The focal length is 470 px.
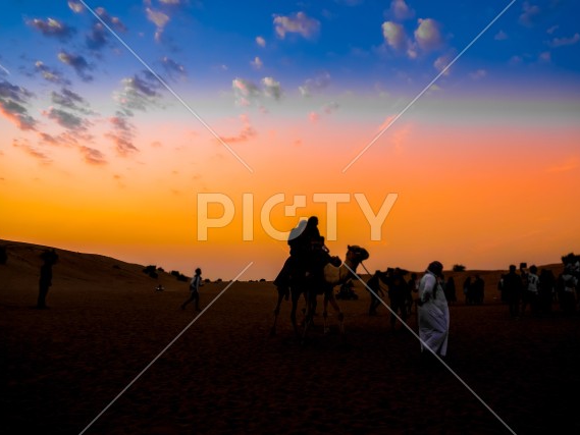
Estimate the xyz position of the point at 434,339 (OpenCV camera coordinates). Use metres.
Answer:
(3.10, 2.63, 9.94)

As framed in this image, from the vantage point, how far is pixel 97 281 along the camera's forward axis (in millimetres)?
55602

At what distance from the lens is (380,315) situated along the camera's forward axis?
74.8 ft

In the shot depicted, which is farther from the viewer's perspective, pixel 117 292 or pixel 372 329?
pixel 117 292

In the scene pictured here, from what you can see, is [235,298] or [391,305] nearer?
[391,305]

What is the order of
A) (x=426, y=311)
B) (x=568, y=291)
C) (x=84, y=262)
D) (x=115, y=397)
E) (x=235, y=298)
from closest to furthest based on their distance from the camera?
(x=115, y=397)
(x=426, y=311)
(x=568, y=291)
(x=235, y=298)
(x=84, y=262)

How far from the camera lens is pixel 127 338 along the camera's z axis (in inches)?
531

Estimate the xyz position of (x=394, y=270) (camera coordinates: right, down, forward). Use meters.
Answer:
(3.49, 1.76, 15.40)

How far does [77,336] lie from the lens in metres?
13.4

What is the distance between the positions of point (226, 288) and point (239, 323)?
140ft

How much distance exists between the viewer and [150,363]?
32.6 feet

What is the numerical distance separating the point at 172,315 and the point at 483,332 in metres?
13.1

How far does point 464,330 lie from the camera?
1607 cm

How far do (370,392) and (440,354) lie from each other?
3018mm

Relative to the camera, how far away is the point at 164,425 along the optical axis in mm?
6003

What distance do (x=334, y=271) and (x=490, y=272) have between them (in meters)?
57.5

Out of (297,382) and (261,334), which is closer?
(297,382)

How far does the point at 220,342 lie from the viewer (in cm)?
1305

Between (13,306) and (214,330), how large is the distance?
1181 cm

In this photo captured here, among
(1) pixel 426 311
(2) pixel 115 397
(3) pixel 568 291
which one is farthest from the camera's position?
(3) pixel 568 291

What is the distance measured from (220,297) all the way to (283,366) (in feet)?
95.4

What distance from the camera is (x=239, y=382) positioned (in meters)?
8.34

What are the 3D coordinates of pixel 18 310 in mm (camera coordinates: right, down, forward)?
(-11559, 3962, 20068)
